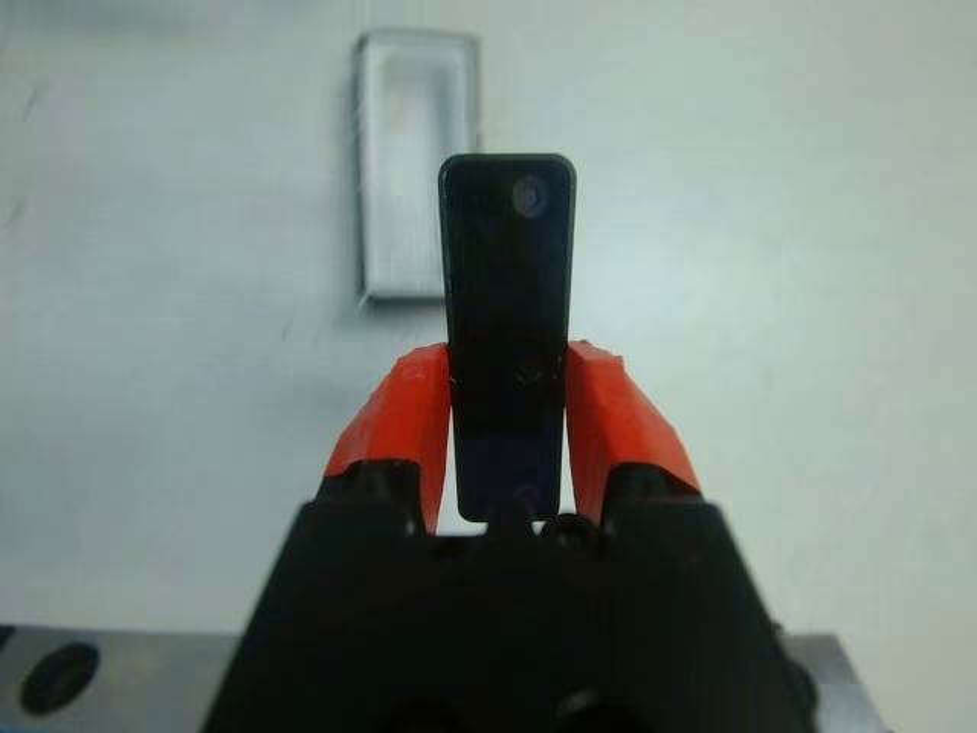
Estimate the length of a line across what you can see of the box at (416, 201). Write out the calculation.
True size ≈ 11.0 cm
Endpoints: (416, 29), (416, 300)
Size in pixels = 300 − 29 = 271 px
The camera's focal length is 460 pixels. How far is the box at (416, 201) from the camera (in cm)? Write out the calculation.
Depth = focal length × true size / size in pixels = 460 × 11.0 / 271 = 18.7 cm
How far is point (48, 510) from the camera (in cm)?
16.9
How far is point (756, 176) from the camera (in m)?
0.225
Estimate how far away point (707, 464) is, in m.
0.212
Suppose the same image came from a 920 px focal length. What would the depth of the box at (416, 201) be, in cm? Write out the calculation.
Depth = focal length × true size / size in pixels = 920 × 11.0 / 271 = 37.3 cm
